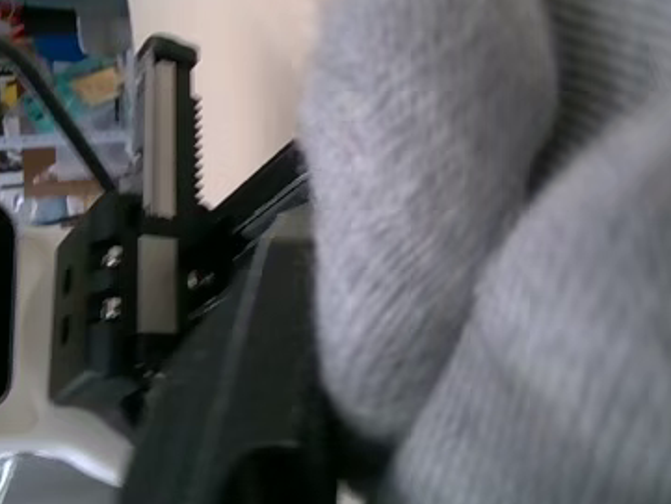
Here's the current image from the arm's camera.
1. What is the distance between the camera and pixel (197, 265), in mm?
Its depth is about 151 mm.
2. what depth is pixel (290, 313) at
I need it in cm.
6.8 cm.
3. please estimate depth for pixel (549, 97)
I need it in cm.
Estimated at 5.7 cm.
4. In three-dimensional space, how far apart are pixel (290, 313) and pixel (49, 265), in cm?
roughly 10.6 cm
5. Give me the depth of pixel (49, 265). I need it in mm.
Roughly 158 mm.
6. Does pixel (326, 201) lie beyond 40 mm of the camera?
yep
